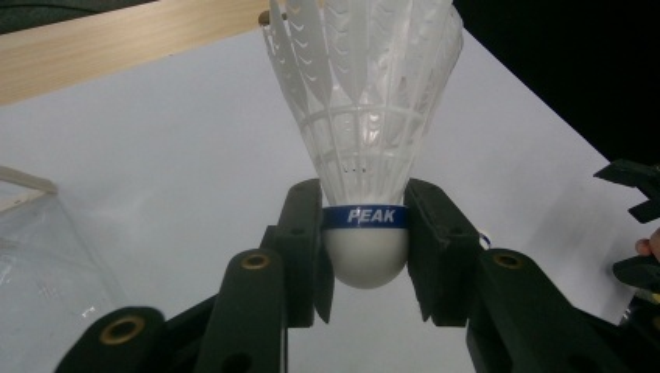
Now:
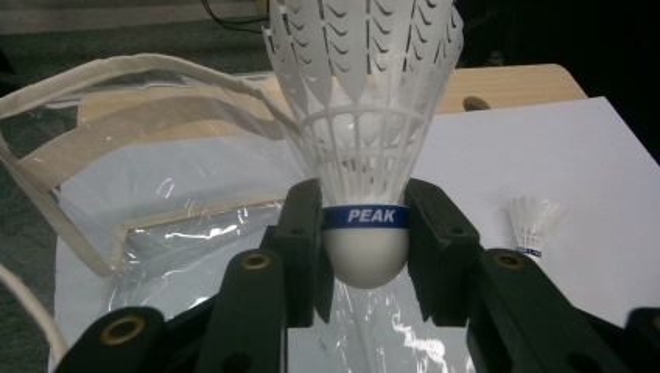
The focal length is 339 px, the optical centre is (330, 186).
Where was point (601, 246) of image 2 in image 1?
[438, 139]
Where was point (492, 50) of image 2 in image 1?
out of view
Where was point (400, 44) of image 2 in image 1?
moved
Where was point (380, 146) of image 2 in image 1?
moved
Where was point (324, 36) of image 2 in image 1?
moved
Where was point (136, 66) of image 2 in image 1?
out of view
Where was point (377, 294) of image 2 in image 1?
[170, 298]
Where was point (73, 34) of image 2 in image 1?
out of view
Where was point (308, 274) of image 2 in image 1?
on the gripper
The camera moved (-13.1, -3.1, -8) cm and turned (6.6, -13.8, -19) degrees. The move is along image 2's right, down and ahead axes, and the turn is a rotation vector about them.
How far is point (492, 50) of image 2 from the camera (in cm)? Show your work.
Same point in image 1: out of view, so can't triangulate
Depth by eye ≈ 148.7 cm
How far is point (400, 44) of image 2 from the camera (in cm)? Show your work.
Same point in image 1: it moved, so can't triangulate
Depth by eye ≈ 8.4 cm
